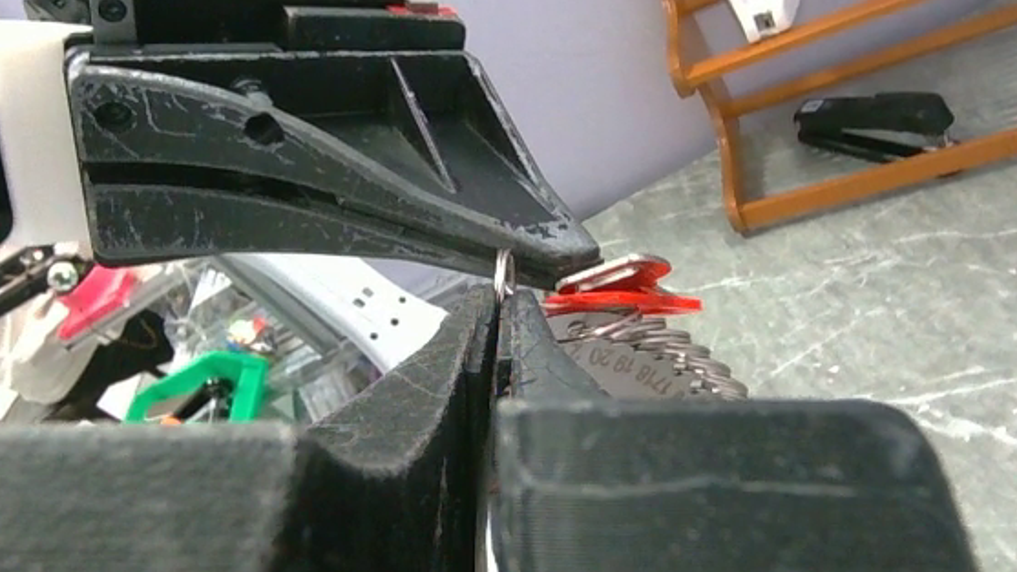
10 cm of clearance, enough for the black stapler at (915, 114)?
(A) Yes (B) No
(A)
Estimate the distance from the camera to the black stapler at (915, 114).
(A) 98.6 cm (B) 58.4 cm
(B)
